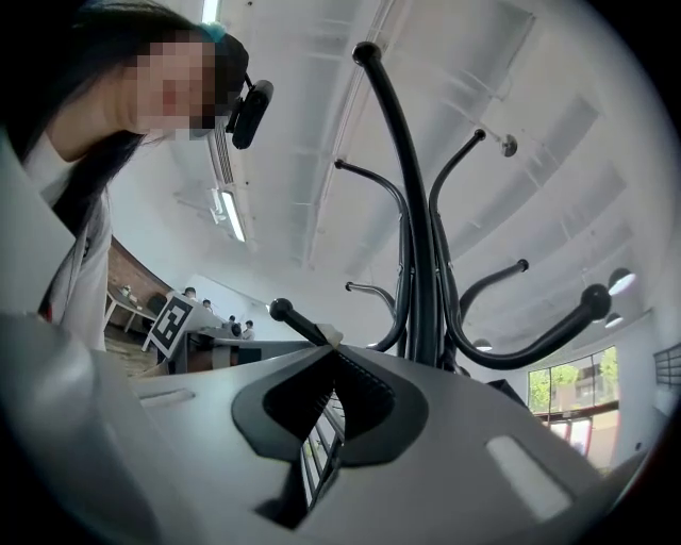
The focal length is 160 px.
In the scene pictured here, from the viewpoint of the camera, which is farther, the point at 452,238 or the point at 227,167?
the point at 452,238

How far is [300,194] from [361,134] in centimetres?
128.4

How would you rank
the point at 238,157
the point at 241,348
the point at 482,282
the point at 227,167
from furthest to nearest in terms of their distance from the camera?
the point at 238,157
the point at 227,167
the point at 482,282
the point at 241,348

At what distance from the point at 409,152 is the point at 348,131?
209.5 centimetres

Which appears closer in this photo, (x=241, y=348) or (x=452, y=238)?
(x=241, y=348)

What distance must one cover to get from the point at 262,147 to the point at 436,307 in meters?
2.76

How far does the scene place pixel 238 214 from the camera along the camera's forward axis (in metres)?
2.39

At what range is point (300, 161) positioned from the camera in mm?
1983

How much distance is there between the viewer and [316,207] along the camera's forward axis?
255.2cm

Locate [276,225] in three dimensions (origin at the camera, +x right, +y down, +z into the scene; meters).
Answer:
(-1.287, -0.922, 3.156)

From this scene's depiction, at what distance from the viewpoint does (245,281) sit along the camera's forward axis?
3709 mm

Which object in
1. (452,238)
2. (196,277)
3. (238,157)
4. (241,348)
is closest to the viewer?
(241,348)

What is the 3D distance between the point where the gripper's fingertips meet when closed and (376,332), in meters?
4.09

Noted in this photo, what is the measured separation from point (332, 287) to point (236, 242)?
2907 mm

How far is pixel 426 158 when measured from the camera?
1676 millimetres

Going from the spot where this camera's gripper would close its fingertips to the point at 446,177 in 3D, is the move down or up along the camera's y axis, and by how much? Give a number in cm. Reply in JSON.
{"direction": "up", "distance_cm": 21.1}

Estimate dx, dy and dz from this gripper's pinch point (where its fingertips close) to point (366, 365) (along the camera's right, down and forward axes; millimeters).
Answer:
(22, 0, -26)

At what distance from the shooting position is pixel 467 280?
10.404 feet

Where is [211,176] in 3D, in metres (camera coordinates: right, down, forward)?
(-1.765, -1.300, 1.711)

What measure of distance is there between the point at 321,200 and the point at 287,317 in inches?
96.68

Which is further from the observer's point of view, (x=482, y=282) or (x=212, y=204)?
(x=212, y=204)

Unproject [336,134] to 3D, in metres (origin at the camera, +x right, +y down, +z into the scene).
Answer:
(-0.019, -1.595, 1.581)

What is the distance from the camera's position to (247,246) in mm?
3880

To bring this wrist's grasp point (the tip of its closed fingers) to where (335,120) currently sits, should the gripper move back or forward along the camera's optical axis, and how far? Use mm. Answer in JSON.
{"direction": "forward", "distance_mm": 1350}

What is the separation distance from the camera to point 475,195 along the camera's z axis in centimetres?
181.6

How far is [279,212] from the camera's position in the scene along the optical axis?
112.29 inches

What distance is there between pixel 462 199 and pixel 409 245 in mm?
2689
